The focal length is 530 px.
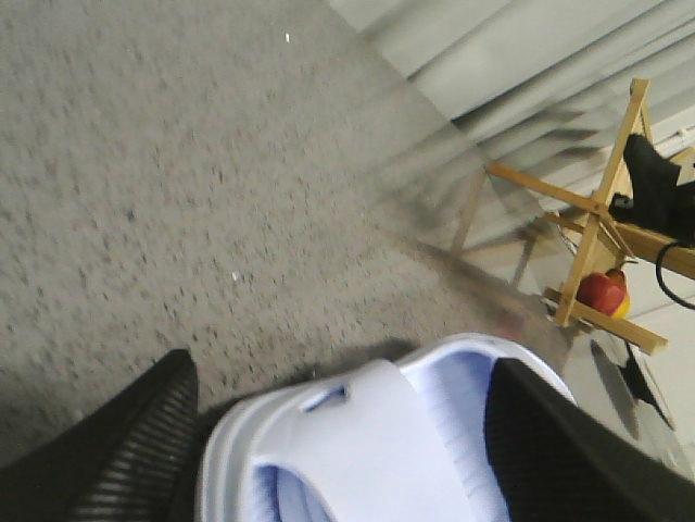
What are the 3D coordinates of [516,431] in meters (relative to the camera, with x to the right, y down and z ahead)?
(0.031, 0.035, 0.099)

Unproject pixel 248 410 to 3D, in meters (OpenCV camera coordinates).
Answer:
(-0.038, 0.065, 0.203)

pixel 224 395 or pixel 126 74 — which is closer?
pixel 224 395

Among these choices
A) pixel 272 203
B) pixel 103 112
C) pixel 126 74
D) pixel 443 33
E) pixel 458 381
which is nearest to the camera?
pixel 103 112

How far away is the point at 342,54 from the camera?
1.776ft

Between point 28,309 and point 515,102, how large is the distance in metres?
0.892

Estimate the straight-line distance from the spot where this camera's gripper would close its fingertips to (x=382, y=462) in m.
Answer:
0.098

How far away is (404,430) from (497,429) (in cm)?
11.5

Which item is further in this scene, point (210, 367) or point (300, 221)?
point (300, 221)

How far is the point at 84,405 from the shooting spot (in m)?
0.172

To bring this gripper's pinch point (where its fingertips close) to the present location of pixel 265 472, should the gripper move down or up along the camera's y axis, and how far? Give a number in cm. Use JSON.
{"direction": "down", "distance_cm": 4.9}

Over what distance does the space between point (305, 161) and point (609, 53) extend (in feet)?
2.265

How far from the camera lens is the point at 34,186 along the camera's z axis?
188 mm

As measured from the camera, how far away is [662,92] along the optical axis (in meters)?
1.031

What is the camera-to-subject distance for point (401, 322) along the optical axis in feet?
1.314

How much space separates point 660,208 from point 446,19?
13.79 inches

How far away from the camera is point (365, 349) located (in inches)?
13.25

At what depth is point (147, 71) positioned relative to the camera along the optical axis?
0.872 feet

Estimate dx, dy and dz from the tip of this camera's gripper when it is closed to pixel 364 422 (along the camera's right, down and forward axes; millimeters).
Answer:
(7, 38, 93)

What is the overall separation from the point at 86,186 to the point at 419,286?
1.017 feet

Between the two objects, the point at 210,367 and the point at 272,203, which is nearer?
the point at 210,367

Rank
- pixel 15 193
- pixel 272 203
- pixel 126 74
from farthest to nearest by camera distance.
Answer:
pixel 272 203 → pixel 126 74 → pixel 15 193

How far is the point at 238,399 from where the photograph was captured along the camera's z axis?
0.228 metres

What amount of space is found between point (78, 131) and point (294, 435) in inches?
5.70

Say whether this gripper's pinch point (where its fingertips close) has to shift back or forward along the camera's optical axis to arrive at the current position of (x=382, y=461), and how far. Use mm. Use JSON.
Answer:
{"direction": "forward", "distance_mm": 84}

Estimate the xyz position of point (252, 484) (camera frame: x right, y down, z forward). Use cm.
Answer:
(-3.1, 7.9, 17.5)

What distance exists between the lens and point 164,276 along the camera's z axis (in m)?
0.221
